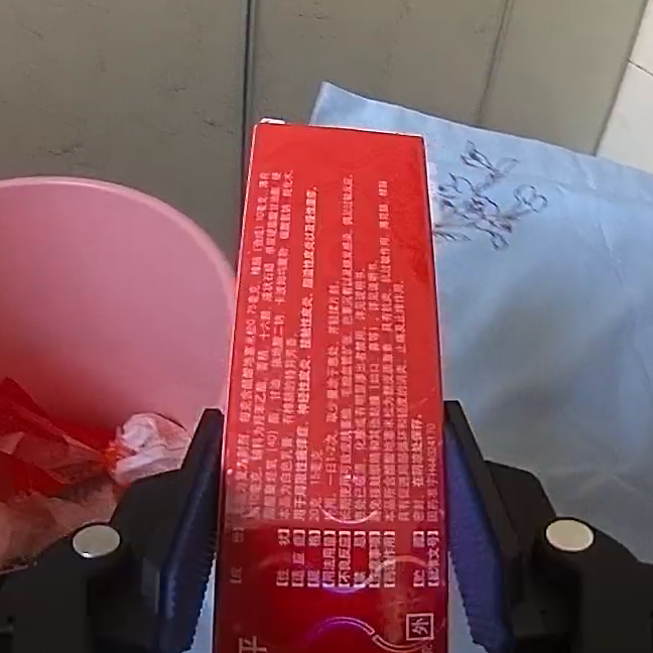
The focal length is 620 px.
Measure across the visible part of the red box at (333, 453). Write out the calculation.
Physical size ~ 3.8 cm
Edges: (222, 451), (441, 455)
Size in the image = sqrt((441 - 222)**2 + (455 - 451)**2) = 219 px
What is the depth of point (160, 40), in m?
0.601
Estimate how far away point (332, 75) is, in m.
0.745
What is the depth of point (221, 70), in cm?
66.1
